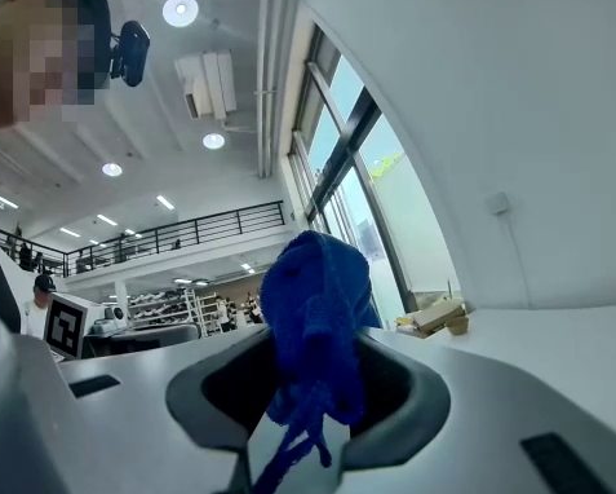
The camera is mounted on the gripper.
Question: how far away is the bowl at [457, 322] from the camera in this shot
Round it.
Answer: Estimated at 77 cm.

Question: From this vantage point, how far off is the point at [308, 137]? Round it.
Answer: The camera is 381 cm from the point at [308, 137].

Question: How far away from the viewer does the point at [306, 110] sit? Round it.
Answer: I'd say 342 cm.

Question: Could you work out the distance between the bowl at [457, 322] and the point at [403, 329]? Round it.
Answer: I'd say 47 cm.

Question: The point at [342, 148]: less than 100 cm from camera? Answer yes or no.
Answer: No

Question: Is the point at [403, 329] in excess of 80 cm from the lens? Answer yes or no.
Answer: Yes

